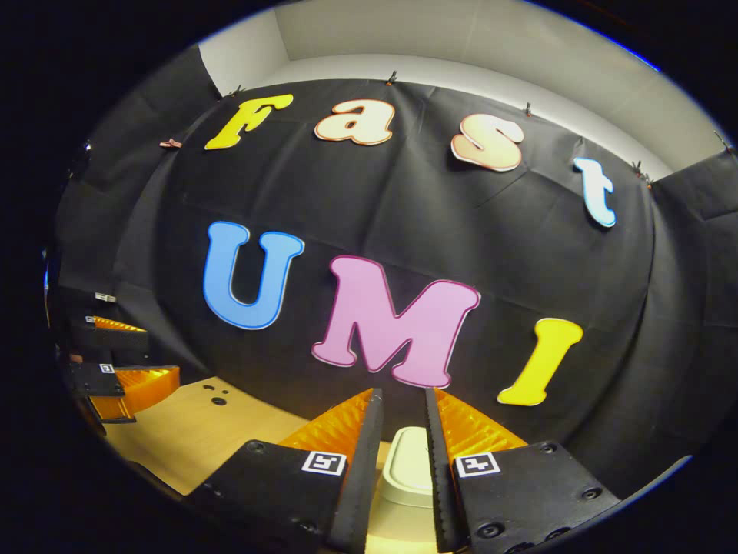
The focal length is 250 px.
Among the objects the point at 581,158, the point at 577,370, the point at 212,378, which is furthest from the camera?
the point at 212,378

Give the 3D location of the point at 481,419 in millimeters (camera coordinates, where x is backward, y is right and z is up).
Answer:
(-85, 48, -73)

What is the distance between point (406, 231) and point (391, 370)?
14.41 inches

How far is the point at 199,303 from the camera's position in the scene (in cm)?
62.8

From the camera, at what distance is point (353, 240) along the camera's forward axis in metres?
0.56

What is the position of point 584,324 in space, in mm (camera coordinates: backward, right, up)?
(-465, 569, -140)

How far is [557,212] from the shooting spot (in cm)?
50.6

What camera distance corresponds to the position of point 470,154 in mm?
552

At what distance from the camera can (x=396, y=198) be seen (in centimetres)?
55.7

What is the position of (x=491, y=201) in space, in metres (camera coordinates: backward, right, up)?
(-0.531, 0.293, 0.214)

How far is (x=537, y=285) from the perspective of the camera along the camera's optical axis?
498mm

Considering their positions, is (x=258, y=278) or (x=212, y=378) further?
(x=212, y=378)

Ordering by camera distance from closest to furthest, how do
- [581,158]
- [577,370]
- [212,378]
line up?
[577,370] < [581,158] < [212,378]

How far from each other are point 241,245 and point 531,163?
0.84 metres

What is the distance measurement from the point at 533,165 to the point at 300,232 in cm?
67.3

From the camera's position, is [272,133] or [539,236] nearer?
[539,236]

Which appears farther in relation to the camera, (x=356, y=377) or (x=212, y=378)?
(x=212, y=378)

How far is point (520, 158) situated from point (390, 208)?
42.6 centimetres

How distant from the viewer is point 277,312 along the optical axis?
58.5 cm

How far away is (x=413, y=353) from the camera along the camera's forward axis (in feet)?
1.75

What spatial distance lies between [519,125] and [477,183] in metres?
0.36

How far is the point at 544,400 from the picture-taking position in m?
0.48

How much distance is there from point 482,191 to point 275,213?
0.53m
